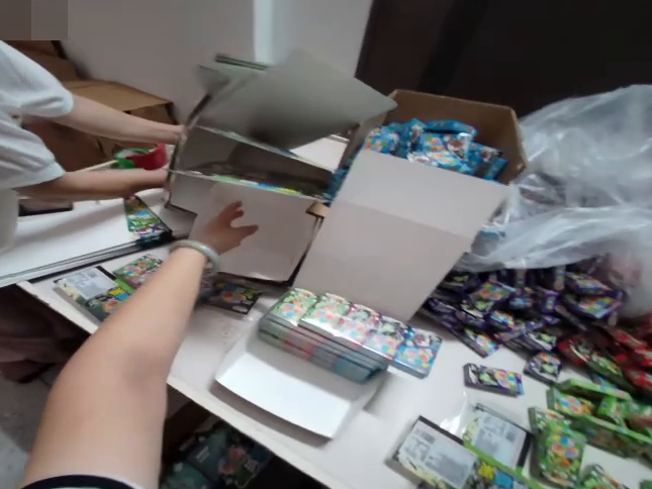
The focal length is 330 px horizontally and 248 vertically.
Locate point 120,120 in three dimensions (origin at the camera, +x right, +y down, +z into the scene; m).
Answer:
(-0.464, -0.361, 0.753)

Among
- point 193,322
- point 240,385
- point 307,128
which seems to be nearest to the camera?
point 240,385

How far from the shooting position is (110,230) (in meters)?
0.64

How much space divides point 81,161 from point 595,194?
1663mm

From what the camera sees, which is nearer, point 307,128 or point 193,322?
point 193,322

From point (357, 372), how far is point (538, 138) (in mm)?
632

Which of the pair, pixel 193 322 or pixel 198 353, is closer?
pixel 198 353

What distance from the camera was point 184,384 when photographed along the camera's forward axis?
0.41 meters

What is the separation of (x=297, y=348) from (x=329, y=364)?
0.06m

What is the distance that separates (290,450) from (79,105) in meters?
0.99

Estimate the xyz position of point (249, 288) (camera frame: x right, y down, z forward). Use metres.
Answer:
(-0.145, 0.110, 0.584)

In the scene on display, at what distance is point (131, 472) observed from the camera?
0.16 m

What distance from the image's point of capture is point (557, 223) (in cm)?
55.4

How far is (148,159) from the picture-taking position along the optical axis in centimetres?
92.2

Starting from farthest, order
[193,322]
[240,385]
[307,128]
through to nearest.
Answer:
[307,128], [193,322], [240,385]

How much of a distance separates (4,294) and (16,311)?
0.287ft

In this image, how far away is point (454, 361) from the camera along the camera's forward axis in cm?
53.2

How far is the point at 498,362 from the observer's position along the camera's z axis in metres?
0.54

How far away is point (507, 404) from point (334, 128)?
2.146 feet

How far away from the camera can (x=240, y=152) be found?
0.66m

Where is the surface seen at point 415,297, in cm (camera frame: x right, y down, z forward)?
(11.9, 9.8, 44.7)

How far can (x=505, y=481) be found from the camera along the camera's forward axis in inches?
14.40
